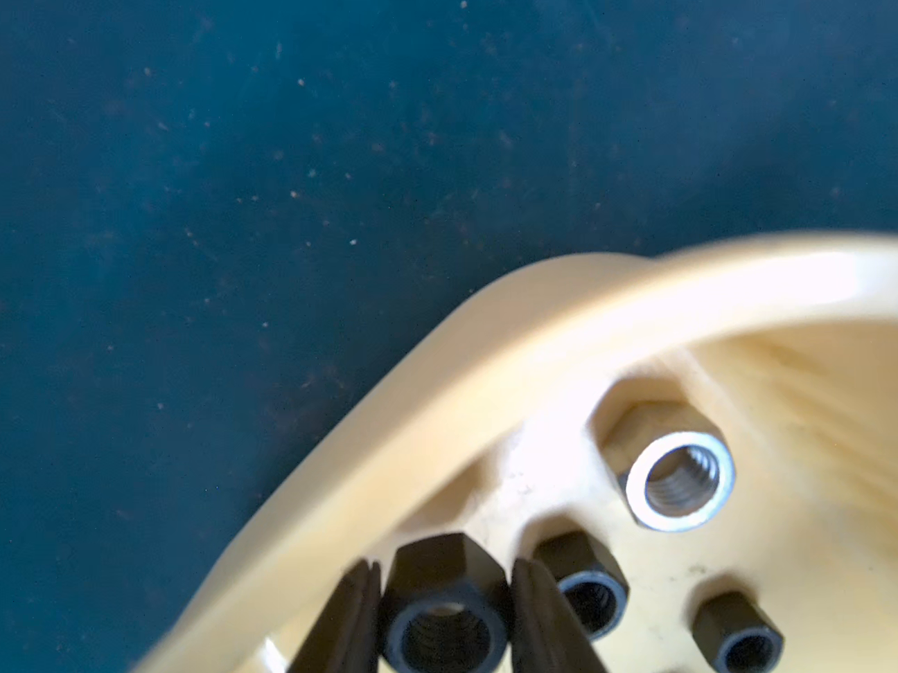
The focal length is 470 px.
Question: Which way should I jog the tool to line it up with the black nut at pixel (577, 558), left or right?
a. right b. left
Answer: a.

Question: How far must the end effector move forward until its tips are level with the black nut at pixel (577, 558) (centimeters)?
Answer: 0.9 cm

